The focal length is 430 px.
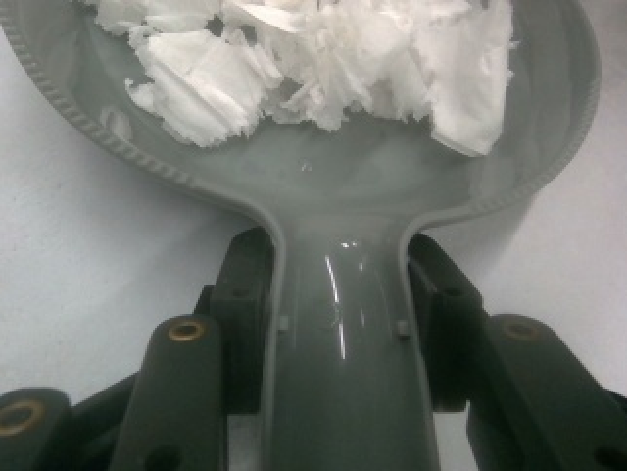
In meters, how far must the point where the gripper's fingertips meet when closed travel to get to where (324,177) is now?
0.023

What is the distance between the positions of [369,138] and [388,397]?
0.078m

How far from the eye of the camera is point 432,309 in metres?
0.075

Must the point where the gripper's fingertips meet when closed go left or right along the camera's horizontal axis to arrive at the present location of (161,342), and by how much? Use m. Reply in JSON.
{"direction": "left", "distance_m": 0.026}

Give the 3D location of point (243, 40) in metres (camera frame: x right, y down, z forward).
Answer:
(-0.019, -0.052, 0.113)

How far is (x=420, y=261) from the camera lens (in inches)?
3.32

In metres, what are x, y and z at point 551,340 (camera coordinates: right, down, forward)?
(0.037, 0.016, 0.067)

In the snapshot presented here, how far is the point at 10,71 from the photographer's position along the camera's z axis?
12.4 centimetres

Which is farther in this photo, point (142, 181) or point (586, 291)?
point (586, 291)

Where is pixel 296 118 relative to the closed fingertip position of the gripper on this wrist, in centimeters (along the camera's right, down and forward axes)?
(-0.8, -4.1, 0.7)

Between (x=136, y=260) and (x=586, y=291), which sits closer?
(x=136, y=260)

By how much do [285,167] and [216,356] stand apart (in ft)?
0.208

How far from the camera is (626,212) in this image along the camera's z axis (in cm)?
15.5

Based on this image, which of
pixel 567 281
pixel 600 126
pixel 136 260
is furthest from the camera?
pixel 600 126

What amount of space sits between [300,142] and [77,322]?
7.5cm

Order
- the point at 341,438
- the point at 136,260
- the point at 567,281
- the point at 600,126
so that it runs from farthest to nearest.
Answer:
the point at 600,126 > the point at 567,281 > the point at 136,260 > the point at 341,438

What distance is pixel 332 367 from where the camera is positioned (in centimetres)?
7.4

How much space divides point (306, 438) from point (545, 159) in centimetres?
9.5

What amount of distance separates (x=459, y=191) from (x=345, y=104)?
40 millimetres

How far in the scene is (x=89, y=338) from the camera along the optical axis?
9.9cm

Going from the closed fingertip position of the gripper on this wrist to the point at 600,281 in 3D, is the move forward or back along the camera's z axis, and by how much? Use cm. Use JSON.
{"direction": "forward", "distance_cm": 2.6}

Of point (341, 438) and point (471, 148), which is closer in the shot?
point (341, 438)

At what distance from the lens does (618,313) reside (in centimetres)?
13.7

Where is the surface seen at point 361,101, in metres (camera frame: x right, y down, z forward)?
(0.013, -0.038, 0.122)

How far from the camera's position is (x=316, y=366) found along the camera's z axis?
74 millimetres

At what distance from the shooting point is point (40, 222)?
107mm
